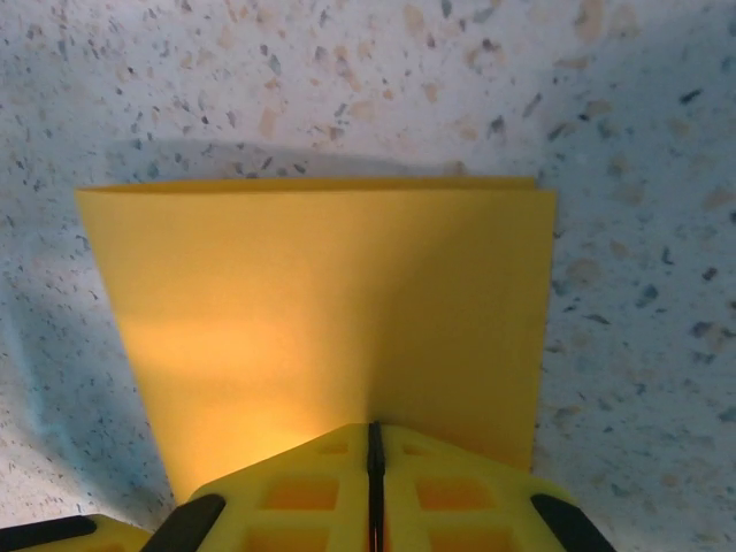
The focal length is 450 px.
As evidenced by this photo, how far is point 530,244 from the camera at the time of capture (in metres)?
0.07

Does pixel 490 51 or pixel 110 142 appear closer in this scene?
pixel 490 51

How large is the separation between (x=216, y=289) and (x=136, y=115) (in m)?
0.04

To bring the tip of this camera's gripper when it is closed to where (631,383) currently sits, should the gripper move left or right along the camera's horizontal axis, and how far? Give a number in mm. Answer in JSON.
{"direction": "right", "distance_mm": 38}

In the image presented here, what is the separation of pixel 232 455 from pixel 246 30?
97mm

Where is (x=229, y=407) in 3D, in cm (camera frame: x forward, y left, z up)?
(10.9, 3.4, -3.1)

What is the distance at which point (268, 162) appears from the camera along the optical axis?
0.09 metres

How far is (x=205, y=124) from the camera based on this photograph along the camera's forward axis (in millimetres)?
90

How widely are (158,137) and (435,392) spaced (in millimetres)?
79

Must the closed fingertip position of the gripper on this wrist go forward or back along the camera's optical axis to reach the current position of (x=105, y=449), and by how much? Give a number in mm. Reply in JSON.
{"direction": "forward", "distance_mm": 56}

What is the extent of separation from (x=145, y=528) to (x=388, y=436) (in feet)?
0.40

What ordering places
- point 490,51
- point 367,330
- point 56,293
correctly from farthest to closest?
point 56,293 > point 367,330 > point 490,51

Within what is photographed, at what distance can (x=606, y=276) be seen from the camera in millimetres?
65

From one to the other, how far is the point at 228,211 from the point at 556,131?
6.0cm

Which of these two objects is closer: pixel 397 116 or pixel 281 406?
pixel 397 116

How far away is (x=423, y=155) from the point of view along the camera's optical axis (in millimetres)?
72

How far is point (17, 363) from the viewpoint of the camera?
161 mm

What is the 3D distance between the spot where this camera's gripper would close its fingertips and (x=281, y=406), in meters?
0.02

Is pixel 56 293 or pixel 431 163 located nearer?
pixel 431 163

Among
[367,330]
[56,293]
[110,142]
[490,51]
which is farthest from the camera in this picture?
[56,293]

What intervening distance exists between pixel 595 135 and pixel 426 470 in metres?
0.06

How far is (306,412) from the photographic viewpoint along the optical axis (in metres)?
0.10

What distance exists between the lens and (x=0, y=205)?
0.14 m

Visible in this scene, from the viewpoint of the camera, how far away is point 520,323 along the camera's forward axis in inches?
2.82

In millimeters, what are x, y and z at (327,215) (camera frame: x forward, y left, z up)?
(80, 8, 12)

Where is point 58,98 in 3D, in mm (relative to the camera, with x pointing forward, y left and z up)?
(109, 76, 45)

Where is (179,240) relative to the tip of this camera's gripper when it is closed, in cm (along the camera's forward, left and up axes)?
(0.3, 4.2, 4.3)
